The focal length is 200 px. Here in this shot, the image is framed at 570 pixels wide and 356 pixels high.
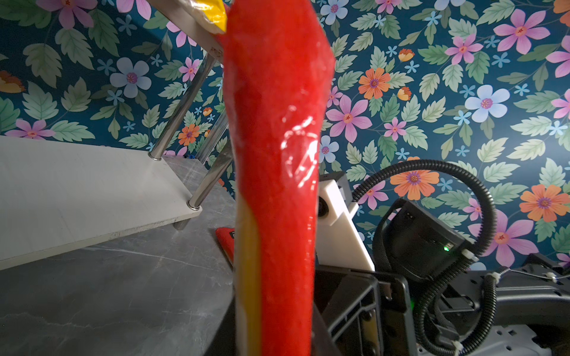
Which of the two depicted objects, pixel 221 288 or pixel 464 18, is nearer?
pixel 221 288

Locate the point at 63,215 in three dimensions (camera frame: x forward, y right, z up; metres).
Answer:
(0.262, -0.277, -0.043)

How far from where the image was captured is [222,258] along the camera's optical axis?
0.484 m

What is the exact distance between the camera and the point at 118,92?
46.3cm

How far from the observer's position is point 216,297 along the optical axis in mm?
394

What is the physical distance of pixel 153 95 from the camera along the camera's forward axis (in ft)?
1.746

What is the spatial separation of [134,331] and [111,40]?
1.610 ft

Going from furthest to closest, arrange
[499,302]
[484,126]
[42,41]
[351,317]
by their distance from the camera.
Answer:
[484,126]
[42,41]
[499,302]
[351,317]

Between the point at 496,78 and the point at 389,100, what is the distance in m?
0.238

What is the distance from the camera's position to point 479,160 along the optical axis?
53.0cm

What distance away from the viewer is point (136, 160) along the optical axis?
17.30 inches

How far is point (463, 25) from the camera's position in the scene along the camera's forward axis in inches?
20.73

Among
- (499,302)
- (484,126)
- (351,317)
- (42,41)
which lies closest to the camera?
(351,317)

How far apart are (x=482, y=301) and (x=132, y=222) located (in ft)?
1.582

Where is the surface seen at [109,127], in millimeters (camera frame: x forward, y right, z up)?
(497, -409, 124)

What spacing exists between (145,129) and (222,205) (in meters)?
0.307

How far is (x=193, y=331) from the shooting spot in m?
0.324

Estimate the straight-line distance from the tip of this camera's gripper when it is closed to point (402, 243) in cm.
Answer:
17.0

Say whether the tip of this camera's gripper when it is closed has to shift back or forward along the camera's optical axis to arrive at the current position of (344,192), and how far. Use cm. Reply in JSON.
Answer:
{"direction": "forward", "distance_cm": 7.6}

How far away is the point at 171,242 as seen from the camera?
0.422m

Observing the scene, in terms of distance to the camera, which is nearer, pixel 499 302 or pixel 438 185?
pixel 499 302

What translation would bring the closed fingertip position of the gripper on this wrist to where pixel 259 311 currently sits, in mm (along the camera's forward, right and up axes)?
(-45, -3, 21)

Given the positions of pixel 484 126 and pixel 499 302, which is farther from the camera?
pixel 484 126

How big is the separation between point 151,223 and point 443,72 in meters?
0.790

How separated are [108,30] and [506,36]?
0.909 m

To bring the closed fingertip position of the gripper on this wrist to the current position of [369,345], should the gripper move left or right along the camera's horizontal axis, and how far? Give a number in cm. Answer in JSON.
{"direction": "right", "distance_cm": 6.2}

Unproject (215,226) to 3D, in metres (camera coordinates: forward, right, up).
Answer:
(0.556, -0.161, -0.120)
